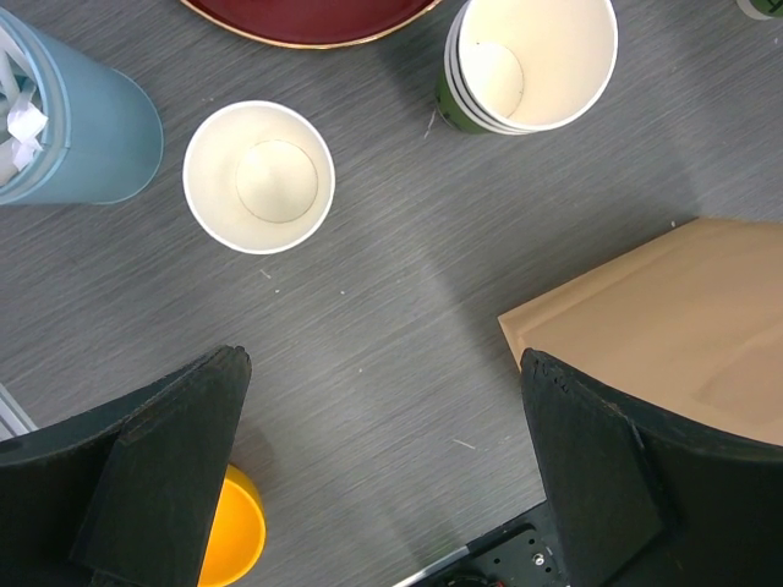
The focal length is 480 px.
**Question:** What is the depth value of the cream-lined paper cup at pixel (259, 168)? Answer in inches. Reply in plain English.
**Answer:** The camera is separated from the cream-lined paper cup at pixel (259, 168) by 14.2 inches.

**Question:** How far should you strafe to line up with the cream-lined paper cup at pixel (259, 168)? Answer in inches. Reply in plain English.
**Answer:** The TCP must translate sideways to align with the cream-lined paper cup at pixel (259, 168), by 3.7 inches to the left.

